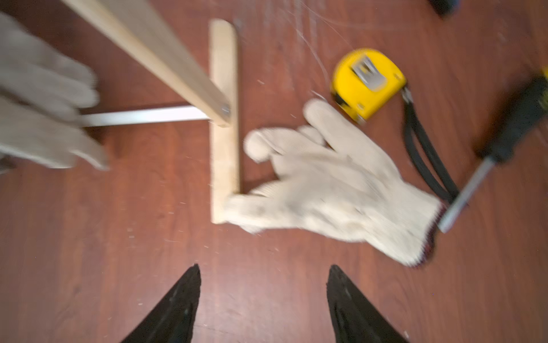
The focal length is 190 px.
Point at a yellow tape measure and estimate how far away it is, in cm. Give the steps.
Pixel: (368, 77)
Edge pixels: (342, 59), (384, 103)
Size in pixels = √((384 − 342)² + (103 − 59)²) = 61 px
Physical size ≈ 5.9 cm
Depth = focal length × physical size / size in pixels = 190 × 5.9 / 61 = 18.4 cm
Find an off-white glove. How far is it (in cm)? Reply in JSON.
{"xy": [44, 79], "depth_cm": 19.8}
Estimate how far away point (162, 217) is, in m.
0.22
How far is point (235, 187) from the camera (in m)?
0.20
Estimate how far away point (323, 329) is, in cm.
18.6
